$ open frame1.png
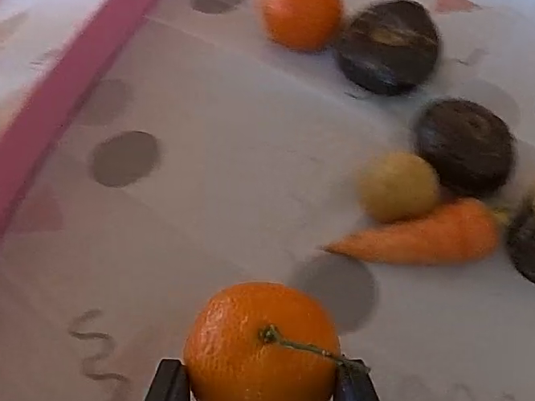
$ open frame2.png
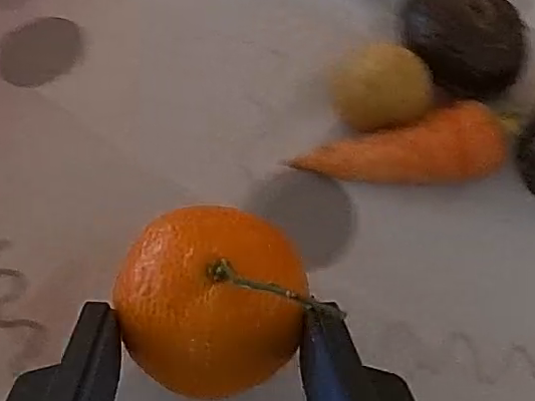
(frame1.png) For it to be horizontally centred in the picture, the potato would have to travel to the left.
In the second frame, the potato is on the right.
